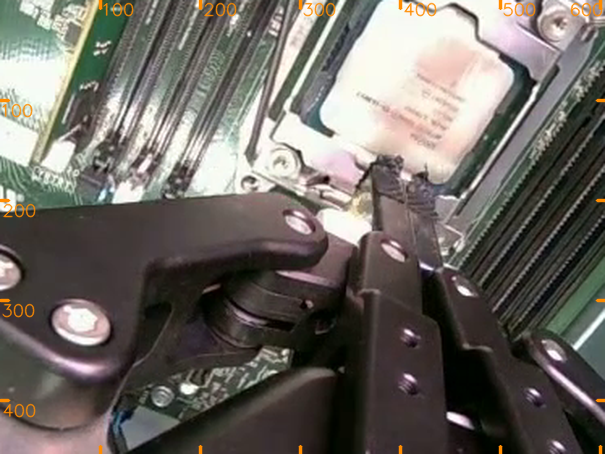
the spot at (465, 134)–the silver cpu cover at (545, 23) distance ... 35 millimetres
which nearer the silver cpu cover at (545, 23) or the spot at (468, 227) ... The silver cpu cover at (545, 23)
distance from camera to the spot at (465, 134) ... 179 millimetres
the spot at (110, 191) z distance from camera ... 182 millimetres
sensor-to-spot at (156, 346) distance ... 97 millimetres
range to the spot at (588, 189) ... 192 millimetres
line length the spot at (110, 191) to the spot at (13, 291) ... 115 millimetres
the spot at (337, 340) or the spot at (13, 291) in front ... The spot at (13, 291)
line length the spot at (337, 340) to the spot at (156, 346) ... 28 millimetres
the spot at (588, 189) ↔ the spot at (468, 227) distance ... 38 millimetres
